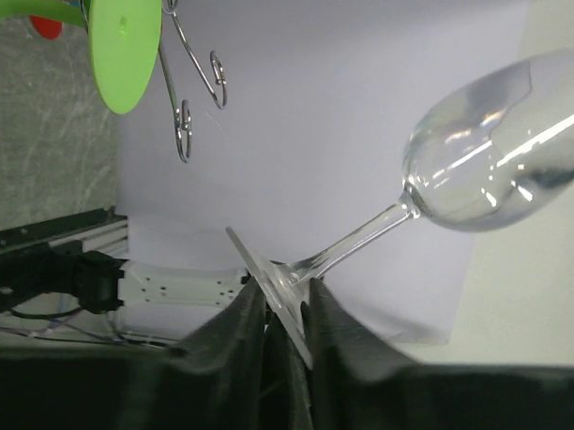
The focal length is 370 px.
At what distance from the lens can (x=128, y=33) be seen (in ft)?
0.552

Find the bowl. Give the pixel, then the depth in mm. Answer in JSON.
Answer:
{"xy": [495, 152], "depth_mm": 142}

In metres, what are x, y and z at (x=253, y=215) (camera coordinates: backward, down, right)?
(-0.862, 0.002, -0.078)

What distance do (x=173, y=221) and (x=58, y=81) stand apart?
1.238ft

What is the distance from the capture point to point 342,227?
86.0 centimetres

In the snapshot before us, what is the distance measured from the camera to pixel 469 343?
944 millimetres

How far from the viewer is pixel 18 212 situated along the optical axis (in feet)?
1.763

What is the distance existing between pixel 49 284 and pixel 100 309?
0.101 metres

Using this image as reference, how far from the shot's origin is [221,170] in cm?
84.8

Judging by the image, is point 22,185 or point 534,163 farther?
point 22,185

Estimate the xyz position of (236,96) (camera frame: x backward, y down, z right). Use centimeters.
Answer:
(-82.0, -26.6, -11.2)

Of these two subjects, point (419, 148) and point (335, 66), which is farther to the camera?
point (335, 66)

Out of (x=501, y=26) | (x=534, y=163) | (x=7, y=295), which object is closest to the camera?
(x=534, y=163)

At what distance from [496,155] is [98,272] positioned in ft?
1.851

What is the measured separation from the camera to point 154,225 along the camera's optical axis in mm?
877

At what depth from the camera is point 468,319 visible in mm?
930

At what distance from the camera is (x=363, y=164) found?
0.834 meters

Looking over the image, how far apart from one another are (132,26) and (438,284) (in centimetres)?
89.9
